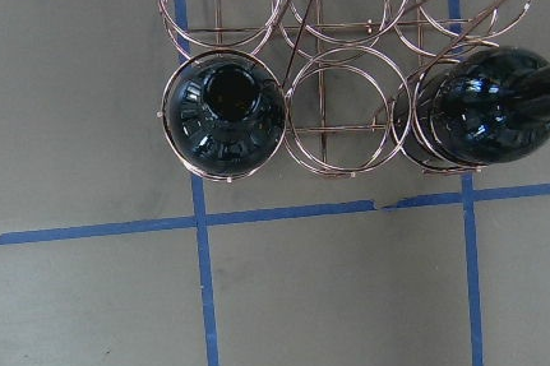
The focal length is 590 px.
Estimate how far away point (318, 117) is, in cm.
51.8
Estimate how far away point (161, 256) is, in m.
0.522
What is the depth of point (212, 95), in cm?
26.1
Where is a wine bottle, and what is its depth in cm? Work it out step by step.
Pixel: (495, 106)
Edges: (496, 49), (546, 141)
Size in pixels = sqrt((546 - 496)^2 + (141 - 49)^2) = 105 px
Physical size: about 6.3 cm
Depth = focal length * physical size / size in pixels = 590 * 6.3 / 105 = 35.4 cm
